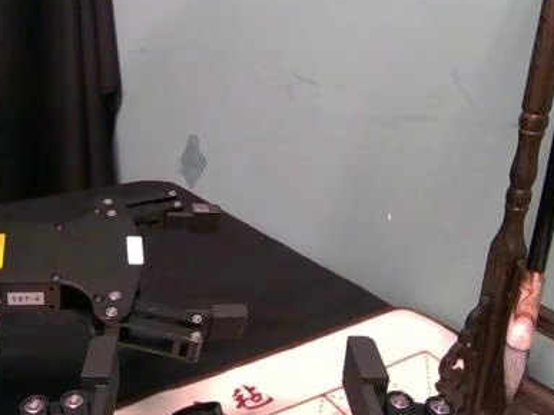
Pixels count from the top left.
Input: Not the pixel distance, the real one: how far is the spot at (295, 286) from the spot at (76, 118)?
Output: About 47.1cm.
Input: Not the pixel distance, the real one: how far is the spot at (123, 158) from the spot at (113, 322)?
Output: About 66.8cm.
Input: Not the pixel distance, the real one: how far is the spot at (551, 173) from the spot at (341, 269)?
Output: About 30.6cm.
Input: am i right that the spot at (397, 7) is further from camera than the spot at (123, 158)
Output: No.
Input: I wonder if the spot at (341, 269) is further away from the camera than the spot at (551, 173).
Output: Yes.
